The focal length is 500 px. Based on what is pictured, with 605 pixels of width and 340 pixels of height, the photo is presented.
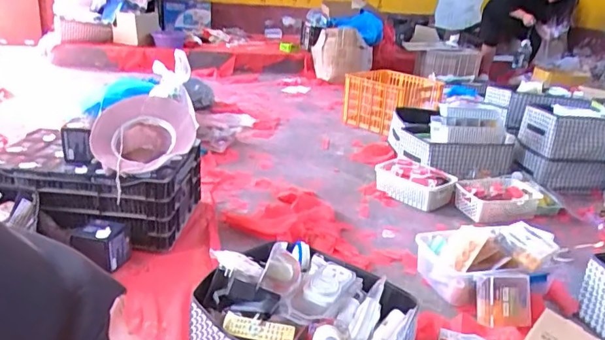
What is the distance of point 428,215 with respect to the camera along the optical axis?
197.2 centimetres

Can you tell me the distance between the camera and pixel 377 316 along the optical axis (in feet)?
3.339

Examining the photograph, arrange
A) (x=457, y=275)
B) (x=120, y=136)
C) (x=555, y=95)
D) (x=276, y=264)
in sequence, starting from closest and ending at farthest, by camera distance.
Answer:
1. (x=276, y=264)
2. (x=457, y=275)
3. (x=120, y=136)
4. (x=555, y=95)

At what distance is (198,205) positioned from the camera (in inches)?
76.66

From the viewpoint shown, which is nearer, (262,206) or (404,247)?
(404,247)

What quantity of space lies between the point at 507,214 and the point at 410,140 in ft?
2.258

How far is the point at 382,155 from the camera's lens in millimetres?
2575

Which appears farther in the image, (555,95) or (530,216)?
(555,95)

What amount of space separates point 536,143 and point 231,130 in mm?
1595

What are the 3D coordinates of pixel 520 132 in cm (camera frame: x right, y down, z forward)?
(93.4, -16.1, 215.1)

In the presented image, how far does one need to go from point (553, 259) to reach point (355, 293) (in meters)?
0.643

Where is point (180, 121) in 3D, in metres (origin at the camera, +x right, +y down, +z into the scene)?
(-0.416, -0.164, 1.715)

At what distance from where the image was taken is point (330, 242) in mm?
1682

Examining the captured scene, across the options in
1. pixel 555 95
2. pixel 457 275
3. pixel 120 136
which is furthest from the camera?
pixel 555 95

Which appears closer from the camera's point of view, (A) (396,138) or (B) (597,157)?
(B) (597,157)

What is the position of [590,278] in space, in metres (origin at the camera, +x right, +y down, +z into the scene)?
(0.744, 0.280, 1.298)

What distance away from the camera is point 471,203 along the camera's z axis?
6.277ft

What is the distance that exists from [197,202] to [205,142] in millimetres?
668

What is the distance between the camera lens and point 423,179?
196.4 cm

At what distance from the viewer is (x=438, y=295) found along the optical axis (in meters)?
1.424

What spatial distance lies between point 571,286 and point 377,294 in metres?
0.715

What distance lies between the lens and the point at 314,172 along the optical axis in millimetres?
2668

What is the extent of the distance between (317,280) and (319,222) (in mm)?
643
